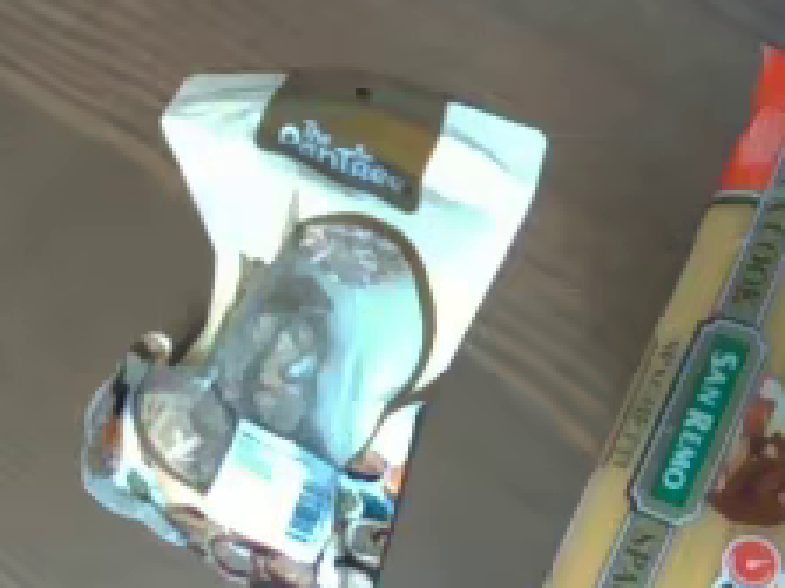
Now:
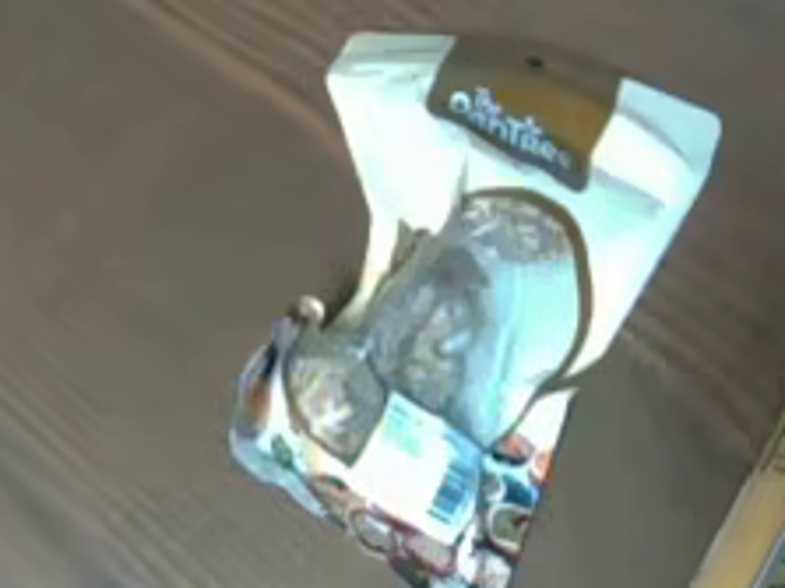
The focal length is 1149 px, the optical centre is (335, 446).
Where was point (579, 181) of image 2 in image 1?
[410, 203]
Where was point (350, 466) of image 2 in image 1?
[204, 494]
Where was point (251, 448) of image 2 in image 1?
[106, 485]
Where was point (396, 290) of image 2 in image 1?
[237, 320]
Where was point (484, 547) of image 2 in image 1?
[345, 563]
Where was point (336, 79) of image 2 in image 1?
[170, 121]
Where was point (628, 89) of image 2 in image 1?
[454, 112]
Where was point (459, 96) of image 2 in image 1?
[288, 130]
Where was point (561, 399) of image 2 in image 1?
[410, 413]
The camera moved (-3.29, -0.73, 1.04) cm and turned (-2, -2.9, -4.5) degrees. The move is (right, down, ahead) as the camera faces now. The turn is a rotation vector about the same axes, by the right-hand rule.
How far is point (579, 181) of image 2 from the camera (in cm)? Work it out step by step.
In image 1: (410, 203)
Lens distortion: small
Without the rotation = (410, 203) rotated by (2, 2.9, 4.5) degrees = (490, 169)
Shift in x = 490 - 579 = -89 px
Pixels from centre = 490 - 335 = 155 px
Depth = (focal length * move right - pixels from centre * move ahead) / shift = (1149 * (-3.29) - 155 * 1.04) / (-89) = (-3780.21 - 161.2) / (-89) = -3941.41 / (-89) = 44.3 cm
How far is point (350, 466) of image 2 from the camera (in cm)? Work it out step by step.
In image 1: (204, 494)
Lens distortion: small
Without the rotation = (204, 494) rotated by (2, 2.9, 4.5) degrees = (261, 446)
Shift in x = 261 - 350 = -89 px
Pixels from centre = 261 - 335 = -74 px
Depth = (focal length * move right - pixels from centre * move ahead) / shift = (1149 * (-3.29) - (-74) * 1.04) / (-89) = (-3780.21 - (-76.96)) / (-89) = -3703.25 / (-89) = 41.6 cm
